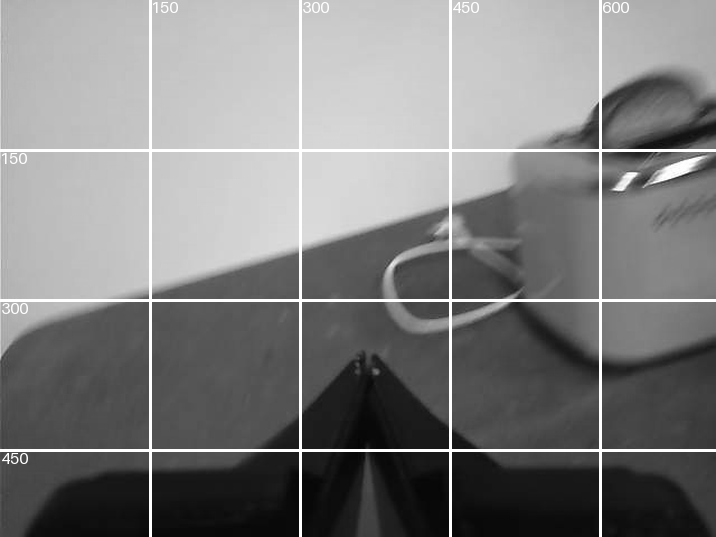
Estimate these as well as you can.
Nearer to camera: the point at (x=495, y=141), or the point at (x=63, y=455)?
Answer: The point at (x=63, y=455).
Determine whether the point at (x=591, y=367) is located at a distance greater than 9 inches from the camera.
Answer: Yes.
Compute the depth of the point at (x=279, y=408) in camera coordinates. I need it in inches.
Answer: 18.9 inches.
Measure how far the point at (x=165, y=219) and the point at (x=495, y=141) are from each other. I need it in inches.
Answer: 20.9 inches.
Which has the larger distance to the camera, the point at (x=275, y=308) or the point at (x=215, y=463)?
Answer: The point at (x=275, y=308).
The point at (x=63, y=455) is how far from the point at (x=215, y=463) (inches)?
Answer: 6.4 inches.
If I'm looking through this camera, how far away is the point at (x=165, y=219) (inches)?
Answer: 29.3 inches.
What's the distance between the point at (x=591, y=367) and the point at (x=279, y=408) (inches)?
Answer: 11.2 inches.
